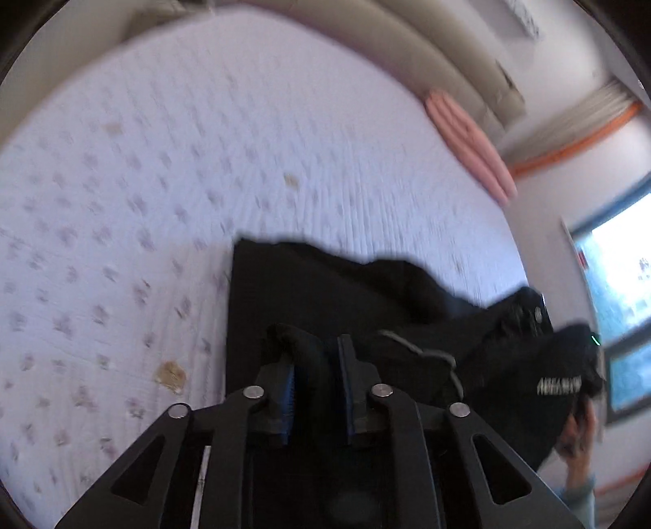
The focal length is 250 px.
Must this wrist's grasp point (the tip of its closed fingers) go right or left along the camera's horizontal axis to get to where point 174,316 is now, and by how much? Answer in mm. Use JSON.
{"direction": "left", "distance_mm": 104}

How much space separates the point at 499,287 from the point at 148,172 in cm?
80.0

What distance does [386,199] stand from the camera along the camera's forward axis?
0.37 meters

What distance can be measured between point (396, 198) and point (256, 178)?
24.4 cm

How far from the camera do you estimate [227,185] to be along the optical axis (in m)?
0.23

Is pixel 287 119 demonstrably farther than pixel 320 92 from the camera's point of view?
No

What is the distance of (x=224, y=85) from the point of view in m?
0.29

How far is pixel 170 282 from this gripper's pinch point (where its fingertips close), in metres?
0.12

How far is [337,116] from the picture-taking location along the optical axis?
16.76 inches

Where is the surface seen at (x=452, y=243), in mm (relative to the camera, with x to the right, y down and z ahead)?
(272, -73, 469)

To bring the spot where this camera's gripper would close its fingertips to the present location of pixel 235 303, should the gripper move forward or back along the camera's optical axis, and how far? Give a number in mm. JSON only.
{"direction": "forward", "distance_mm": 35}

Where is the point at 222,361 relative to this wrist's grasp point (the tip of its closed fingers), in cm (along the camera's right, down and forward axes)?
(-7.0, 2.4, 3.3)

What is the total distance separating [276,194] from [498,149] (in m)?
2.24

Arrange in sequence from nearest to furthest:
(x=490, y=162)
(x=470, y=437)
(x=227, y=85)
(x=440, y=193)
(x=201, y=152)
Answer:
(x=470, y=437)
(x=201, y=152)
(x=227, y=85)
(x=440, y=193)
(x=490, y=162)

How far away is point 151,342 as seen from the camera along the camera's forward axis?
140 millimetres

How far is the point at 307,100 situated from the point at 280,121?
13.7 centimetres

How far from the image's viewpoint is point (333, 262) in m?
0.22

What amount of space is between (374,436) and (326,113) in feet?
1.64

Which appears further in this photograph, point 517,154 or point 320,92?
point 517,154

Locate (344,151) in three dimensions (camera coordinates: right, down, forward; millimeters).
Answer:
(38, -209, 374)

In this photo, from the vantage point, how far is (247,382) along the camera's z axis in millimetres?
142

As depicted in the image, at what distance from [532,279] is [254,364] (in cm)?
202.8

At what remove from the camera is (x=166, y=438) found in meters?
0.05

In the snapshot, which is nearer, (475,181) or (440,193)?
(440,193)

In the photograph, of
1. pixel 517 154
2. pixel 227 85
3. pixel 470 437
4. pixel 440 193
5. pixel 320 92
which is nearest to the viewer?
pixel 470 437

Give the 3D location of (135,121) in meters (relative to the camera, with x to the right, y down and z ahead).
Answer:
(-0.216, -0.183, 0.186)

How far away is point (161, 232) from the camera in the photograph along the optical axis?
0.567 feet
